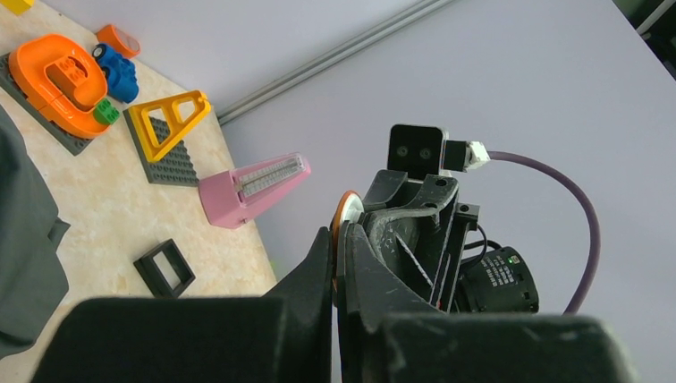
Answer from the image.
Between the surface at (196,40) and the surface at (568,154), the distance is 808 millimeters.
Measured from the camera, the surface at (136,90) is 618 millimeters away.
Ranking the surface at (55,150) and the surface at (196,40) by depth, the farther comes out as the surface at (196,40).
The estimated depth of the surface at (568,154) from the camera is 820 millimeters.
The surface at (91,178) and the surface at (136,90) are 191 millimeters apart.
